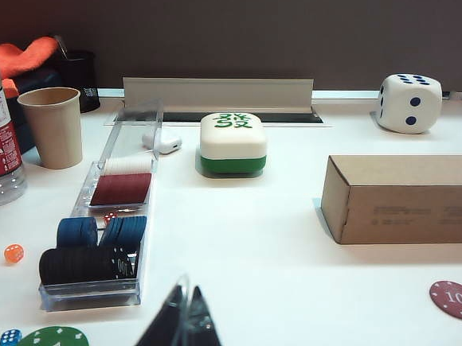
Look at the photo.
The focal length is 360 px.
Which one is less deep in the scene, the white-and-green case or the large die?
the white-and-green case
Which one is more in the foreground, the paper cup or the box?
the box
What does the paper cup measure lengthwise (cm)?
11.1 centimetres
How far away does the red chip sit from the point where this was shot (cm)?
29.9 centimetres
